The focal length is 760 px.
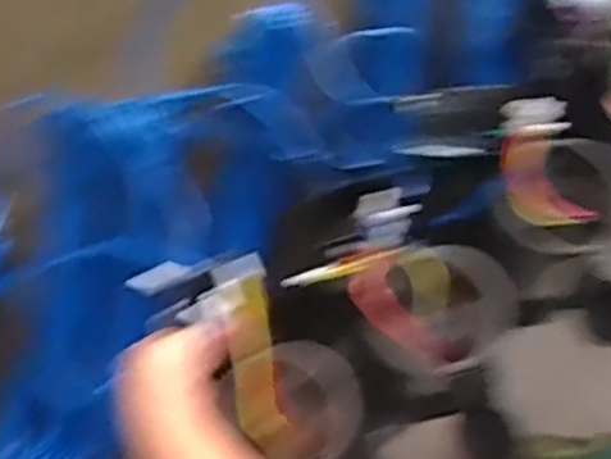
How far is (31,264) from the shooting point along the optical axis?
0.700 m

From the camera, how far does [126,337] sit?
0.675 meters

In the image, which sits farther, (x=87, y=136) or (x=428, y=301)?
(x=87, y=136)

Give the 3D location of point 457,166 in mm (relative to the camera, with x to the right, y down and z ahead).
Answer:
(124, -52, 616)

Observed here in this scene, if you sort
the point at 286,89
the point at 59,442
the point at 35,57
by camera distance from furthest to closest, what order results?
the point at 35,57 → the point at 286,89 → the point at 59,442

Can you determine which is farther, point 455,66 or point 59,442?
point 455,66

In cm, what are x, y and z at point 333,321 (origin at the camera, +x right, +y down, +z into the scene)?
(2.2, 7.1, 59.1)

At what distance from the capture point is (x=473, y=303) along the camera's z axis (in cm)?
53.8

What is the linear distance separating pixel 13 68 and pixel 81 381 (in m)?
0.825

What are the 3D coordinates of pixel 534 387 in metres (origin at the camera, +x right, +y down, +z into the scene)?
(0.224, 0.155, 0.734)

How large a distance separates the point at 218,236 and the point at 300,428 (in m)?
0.244

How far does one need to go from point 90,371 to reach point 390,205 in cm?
30.3

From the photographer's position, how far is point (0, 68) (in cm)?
132.0

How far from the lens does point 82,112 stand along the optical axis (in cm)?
75.4

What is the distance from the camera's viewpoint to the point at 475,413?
0.626 metres

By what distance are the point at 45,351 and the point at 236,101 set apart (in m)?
0.287

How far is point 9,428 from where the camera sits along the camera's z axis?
66.4 cm

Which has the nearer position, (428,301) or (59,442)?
(428,301)

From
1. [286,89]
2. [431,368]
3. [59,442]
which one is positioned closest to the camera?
[431,368]

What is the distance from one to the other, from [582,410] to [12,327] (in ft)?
1.761

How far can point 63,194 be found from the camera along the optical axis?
0.721 meters

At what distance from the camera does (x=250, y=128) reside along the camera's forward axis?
2.411 feet

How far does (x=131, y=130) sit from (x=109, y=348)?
212 mm
